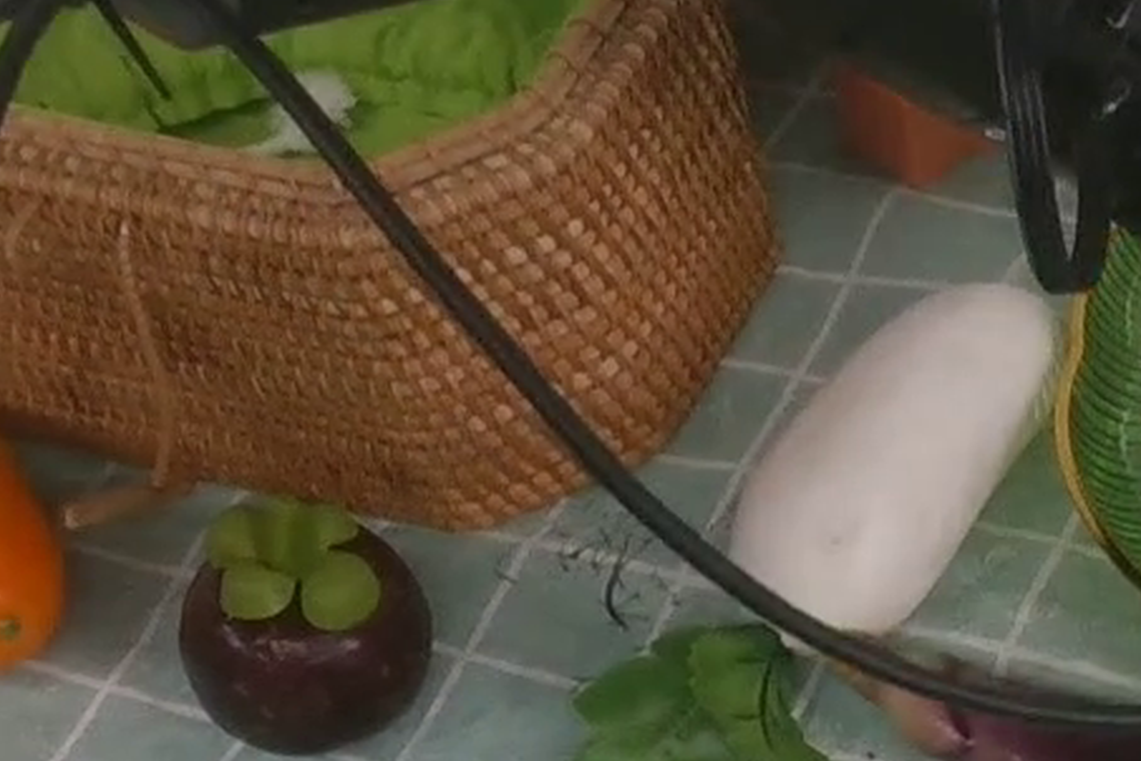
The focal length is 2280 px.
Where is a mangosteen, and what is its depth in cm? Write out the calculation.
Pixel: (303, 638)
Endpoints: (180, 626), (429, 626)
Size in pixels = 429 - 180 = 249 px
Actual size ~ 6.3 cm
Distance = focal length * actual size / size in pixels = 2280 * 6.3 / 249 = 57.7 cm
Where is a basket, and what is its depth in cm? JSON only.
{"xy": [212, 341], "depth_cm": 61.6}
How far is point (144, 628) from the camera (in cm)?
65.7
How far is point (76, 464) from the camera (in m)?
0.70
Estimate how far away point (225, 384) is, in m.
0.63
